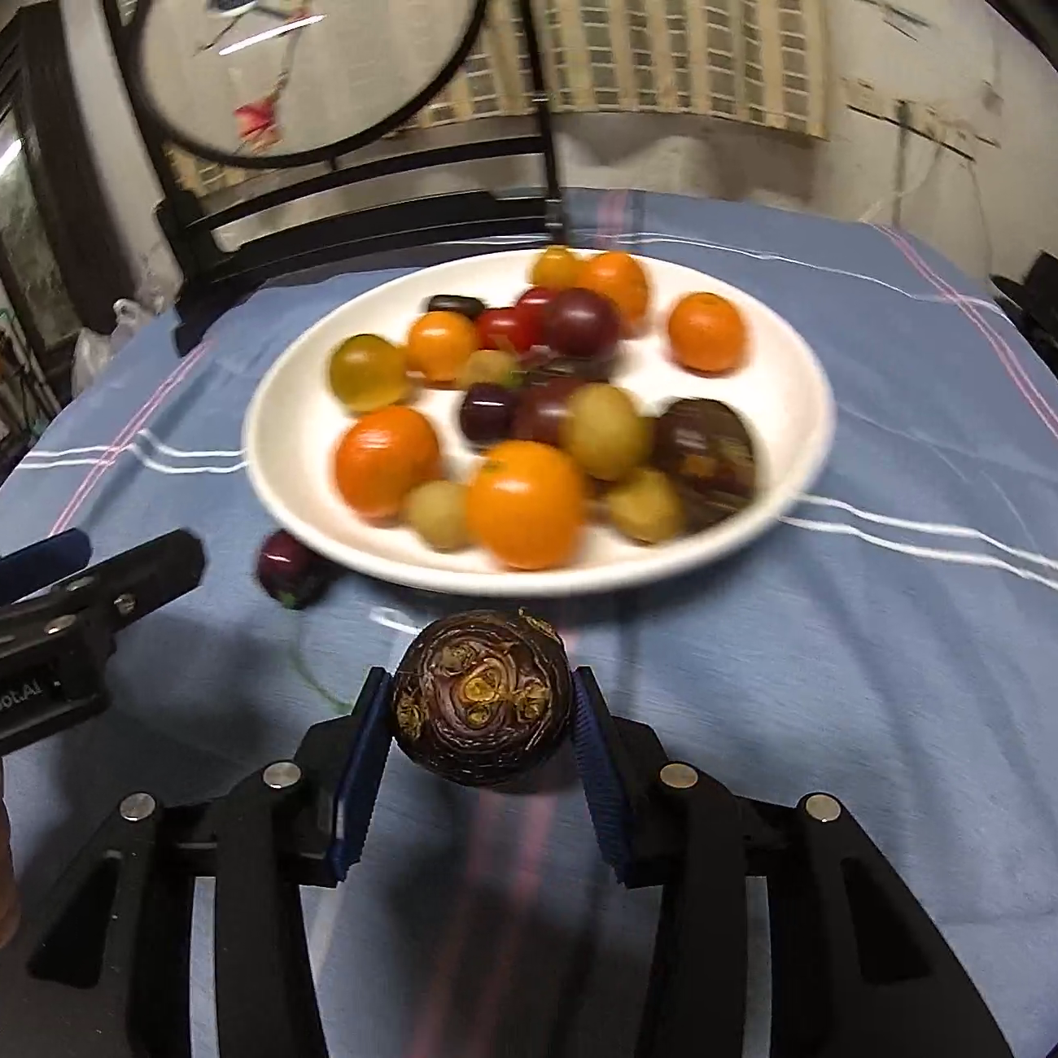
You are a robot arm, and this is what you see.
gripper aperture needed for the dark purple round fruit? It measures about 1.6 inches.
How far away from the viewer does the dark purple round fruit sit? Roughly 4.1 inches.
